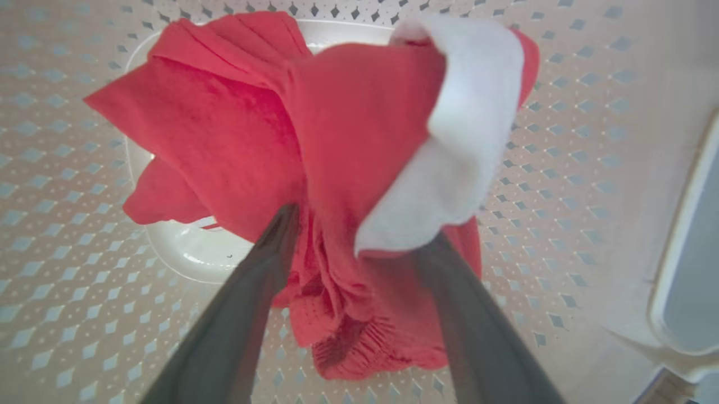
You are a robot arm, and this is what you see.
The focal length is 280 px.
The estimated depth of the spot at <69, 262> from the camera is 5.4 inches.
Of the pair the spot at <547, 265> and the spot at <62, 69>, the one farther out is the spot at <547, 265>.
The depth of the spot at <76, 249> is 5.6 inches.
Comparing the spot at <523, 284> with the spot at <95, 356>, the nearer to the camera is the spot at <95, 356>.
